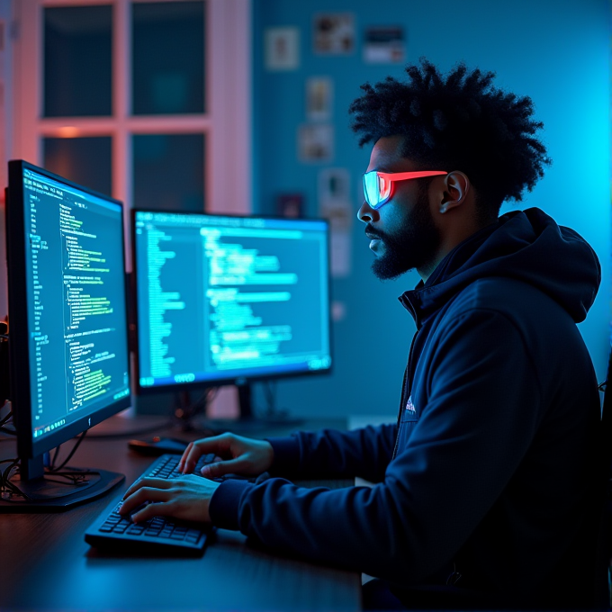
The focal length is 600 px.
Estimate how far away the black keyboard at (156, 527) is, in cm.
80.3
